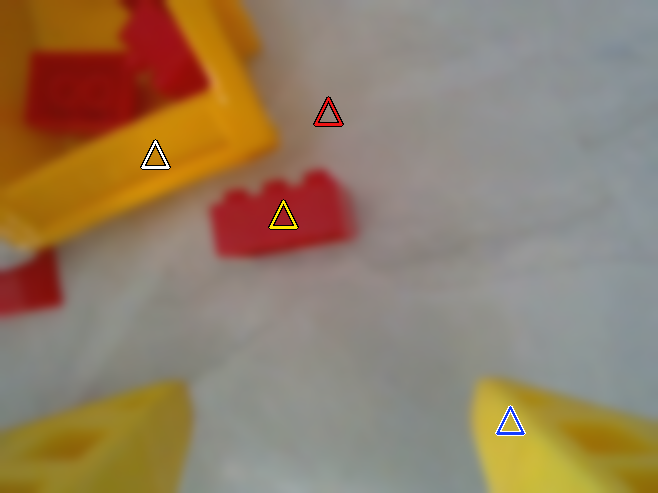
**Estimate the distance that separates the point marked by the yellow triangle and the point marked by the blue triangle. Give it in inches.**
3.6

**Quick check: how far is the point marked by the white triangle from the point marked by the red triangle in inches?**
2.8

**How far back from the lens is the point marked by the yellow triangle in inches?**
5.5

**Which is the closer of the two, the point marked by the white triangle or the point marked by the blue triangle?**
point marked by the blue triangle

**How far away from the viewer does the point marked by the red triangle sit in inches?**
6.7

